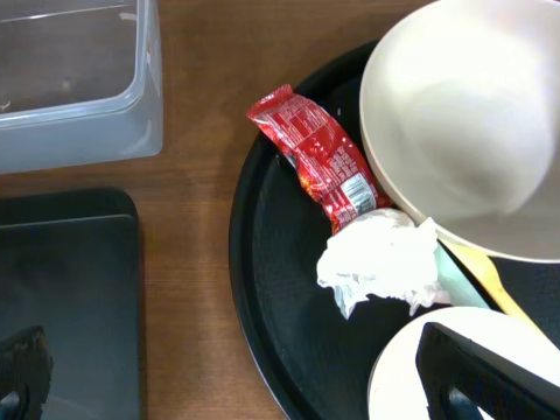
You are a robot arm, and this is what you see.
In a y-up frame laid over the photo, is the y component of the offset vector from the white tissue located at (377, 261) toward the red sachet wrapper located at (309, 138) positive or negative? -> positive
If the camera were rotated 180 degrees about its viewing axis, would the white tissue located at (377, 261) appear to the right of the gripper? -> no
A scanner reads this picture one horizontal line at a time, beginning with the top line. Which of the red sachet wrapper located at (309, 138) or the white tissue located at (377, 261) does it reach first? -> the red sachet wrapper
